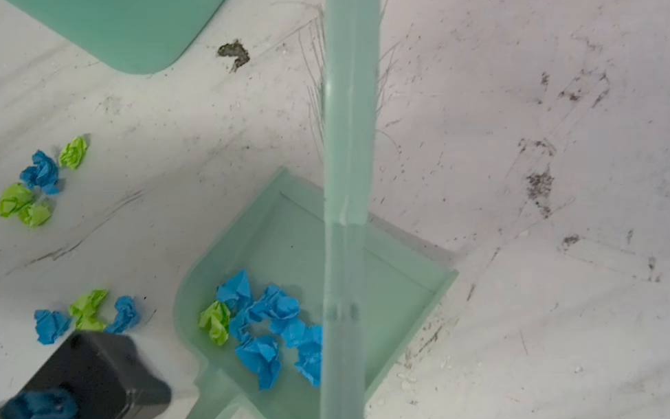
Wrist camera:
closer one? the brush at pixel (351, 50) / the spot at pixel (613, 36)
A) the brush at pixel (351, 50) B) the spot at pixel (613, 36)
A
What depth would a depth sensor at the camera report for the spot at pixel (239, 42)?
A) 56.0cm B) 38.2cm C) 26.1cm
B
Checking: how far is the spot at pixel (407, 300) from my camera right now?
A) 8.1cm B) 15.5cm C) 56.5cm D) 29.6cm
D
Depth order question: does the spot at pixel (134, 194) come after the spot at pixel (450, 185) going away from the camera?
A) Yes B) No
A
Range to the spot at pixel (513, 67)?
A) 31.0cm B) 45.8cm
A
